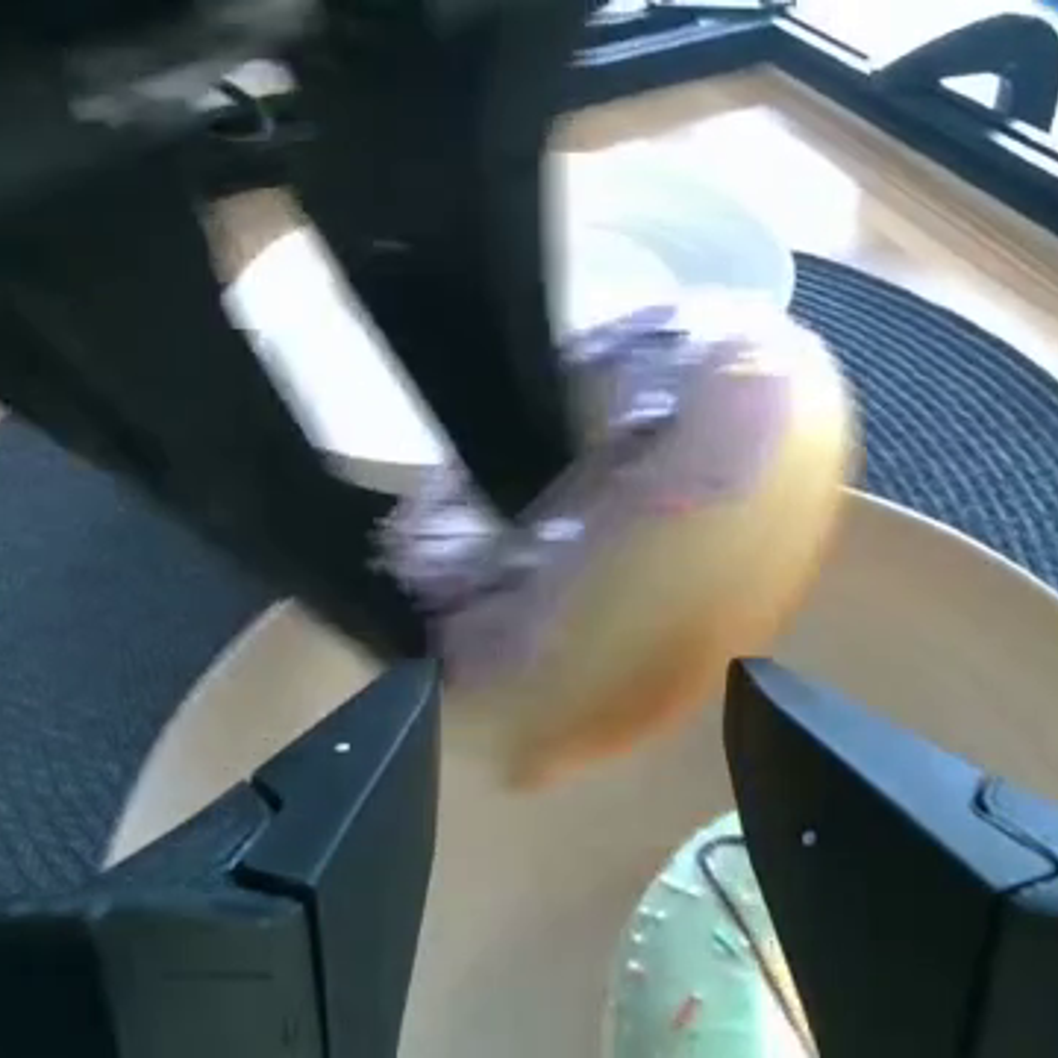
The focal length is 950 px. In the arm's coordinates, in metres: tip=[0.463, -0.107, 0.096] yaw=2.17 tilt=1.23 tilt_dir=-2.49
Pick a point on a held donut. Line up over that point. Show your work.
Held donut: pixel (683, 574)
Going straight down, the gripper lands at: (631, 958)
Gap right in the image ≈ 0.012 m
Gap up in the image ≈ 0.014 m
Image right, in the arm's axes = (cos(yaw), sin(yaw)) = (cos(2.17), sin(2.17)) = (-0.564, 0.826)
Image up, in the arm's axes = (-sin(yaw), cos(yaw)) = (-0.826, -0.564)
Move = gap right × image right + gap up × image up = 0.012 × (-0.564, 0.826) + 0.014 × (-0.826, -0.564) = (-0.018, 0.002) m
Target = tip + move = (0.463, -0.107) + (-0.018, 0.002) = (0.445, -0.105) m
Length of the move = √((-0.018)² + 0.002²) = 0.018 m
Lined up already (within 0.02 m)? 0.018 < 0.02, so yes
